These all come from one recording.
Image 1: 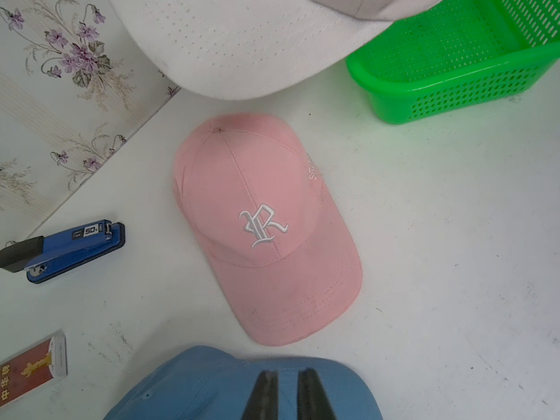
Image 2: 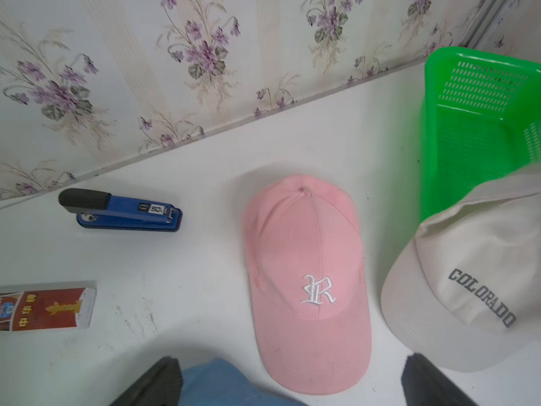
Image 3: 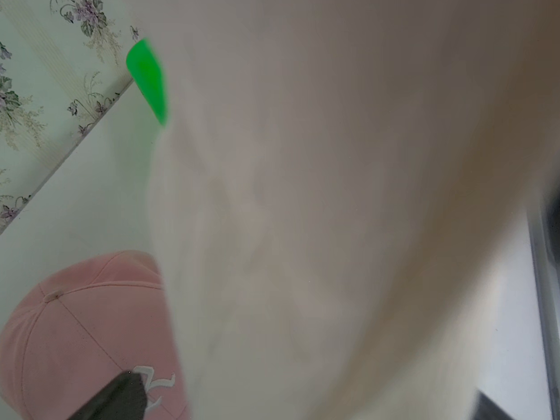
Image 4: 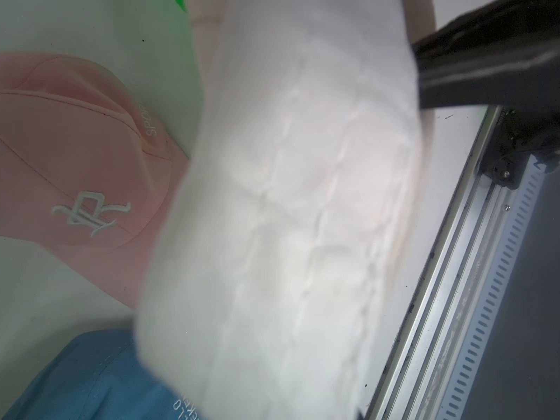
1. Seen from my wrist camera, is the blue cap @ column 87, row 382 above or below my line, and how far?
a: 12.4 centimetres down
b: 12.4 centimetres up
a
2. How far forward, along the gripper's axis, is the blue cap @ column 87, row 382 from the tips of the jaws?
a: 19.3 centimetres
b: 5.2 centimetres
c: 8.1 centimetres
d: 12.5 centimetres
b
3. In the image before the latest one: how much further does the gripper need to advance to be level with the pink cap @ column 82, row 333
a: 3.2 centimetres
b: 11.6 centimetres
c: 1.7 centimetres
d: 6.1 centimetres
b
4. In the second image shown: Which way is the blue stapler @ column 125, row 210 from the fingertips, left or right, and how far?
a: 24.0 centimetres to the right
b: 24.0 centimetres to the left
b
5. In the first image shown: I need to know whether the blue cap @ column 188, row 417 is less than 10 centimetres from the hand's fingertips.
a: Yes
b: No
b
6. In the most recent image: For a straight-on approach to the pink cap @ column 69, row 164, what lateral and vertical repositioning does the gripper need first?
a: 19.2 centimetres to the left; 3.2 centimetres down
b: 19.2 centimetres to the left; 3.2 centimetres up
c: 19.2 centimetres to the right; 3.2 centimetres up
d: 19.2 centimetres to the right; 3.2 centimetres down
b
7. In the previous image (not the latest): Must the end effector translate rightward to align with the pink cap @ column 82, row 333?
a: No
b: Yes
a
